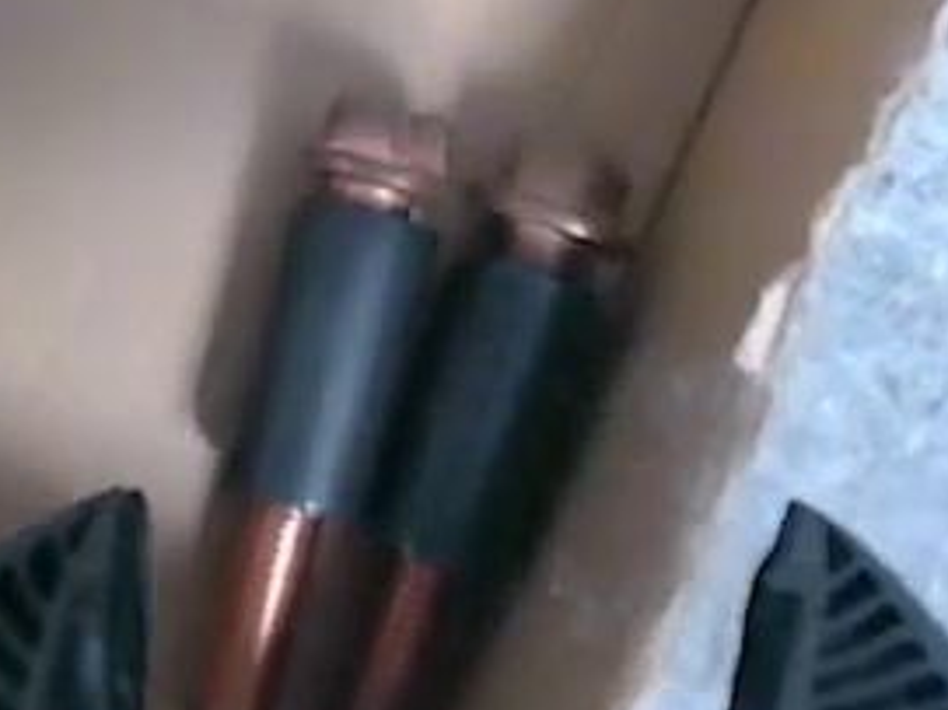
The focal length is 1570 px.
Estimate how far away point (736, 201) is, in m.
0.172
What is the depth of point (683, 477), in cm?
15.3
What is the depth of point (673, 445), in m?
0.159
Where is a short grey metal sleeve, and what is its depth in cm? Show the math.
Pixel: (355, 271)
Edge pixels: (292, 505), (371, 211)
Span in pixels = √((371 - 292)² + (505 - 211)²) = 304 px
Physical span ≈ 3.4 cm
Depth = focal length · physical span / span in pixels = 1570 · 3.4 / 304 = 17.6 cm
